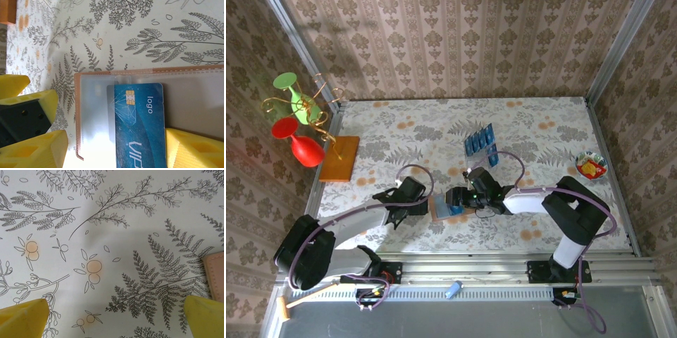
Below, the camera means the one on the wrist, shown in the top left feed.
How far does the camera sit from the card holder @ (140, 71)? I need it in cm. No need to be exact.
~11 centimeters
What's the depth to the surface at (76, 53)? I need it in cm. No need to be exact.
~17 centimeters
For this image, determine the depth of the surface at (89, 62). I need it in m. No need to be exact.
~0.16 meters
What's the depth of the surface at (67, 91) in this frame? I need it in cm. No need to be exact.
~19 centimeters
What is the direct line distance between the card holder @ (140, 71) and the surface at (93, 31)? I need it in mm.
~76 millimeters
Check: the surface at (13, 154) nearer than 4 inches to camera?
yep
